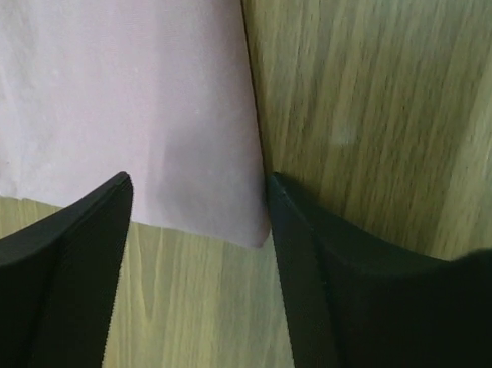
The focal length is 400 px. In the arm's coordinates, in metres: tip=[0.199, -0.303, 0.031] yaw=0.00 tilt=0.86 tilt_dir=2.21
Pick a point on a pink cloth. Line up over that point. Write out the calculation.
Pink cloth: pixel (67, 48)
Spot straight below the gripper: (223, 169)
Gap right in the picture ≈ -0.083 m
Gap up in the picture ≈ 0.048 m
Picture right, in the arm's axes = (cos(yaw), sin(yaw)) = (cos(0.00), sin(0.00)) = (1.000, 0.000)
Picture up, in the arm's axes = (-sin(yaw), cos(yaw)) = (0.000, 1.000)
Move = gap right × picture right + gap up × picture up = -0.083 × (1.000, 0.000) + 0.048 × (0.000, 1.000) = (-0.083, 0.048) m
New position = tip + move = (0.199, -0.303) + (-0.083, 0.048) = (0.116, -0.255) m
Distance to move = √((-0.083)² + 0.048²) = 0.096 m
Lined up before the move (within 0.02 m)? 0.096 ≥ 0.02, so no
